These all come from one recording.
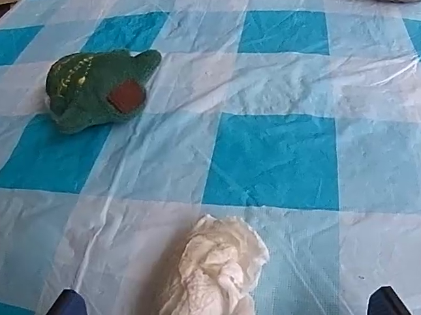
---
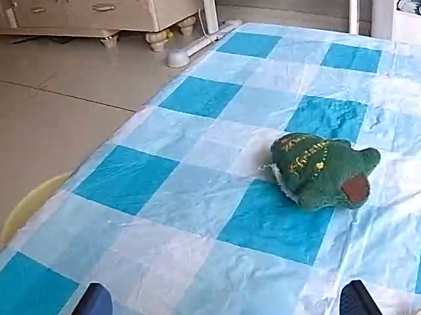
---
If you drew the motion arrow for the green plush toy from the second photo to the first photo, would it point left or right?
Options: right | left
left
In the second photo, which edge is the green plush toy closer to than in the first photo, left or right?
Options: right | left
right
